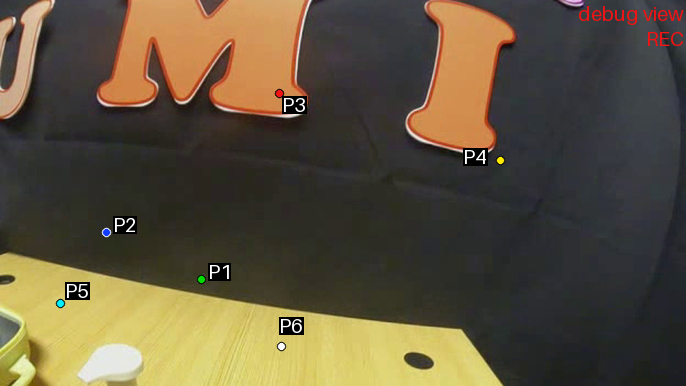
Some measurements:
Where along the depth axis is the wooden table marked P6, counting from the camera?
49.0 cm
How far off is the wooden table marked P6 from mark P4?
49.5 cm
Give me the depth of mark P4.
55.0 cm
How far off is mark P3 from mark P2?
43.2 cm
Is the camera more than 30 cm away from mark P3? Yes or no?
yes
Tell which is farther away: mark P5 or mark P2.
mark P2
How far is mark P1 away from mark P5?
28.1 cm
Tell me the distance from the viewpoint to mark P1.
58.1 cm
